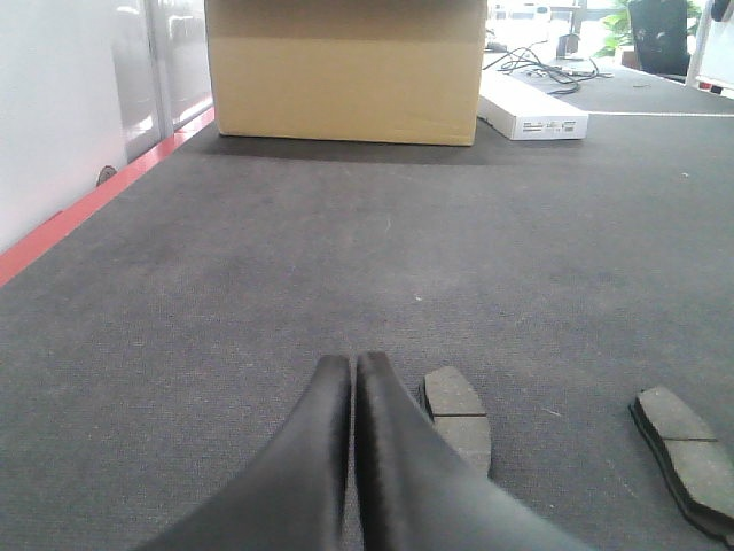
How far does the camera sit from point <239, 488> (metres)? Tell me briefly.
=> About 0.072m from the camera.
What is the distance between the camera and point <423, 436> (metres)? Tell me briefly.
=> Somewhere near 0.087m.
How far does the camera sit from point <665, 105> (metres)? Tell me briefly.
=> About 1.343m from the camera.
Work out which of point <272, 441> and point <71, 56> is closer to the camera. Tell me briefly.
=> Point <272, 441> is the nearer one.
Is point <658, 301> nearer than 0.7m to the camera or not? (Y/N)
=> Y
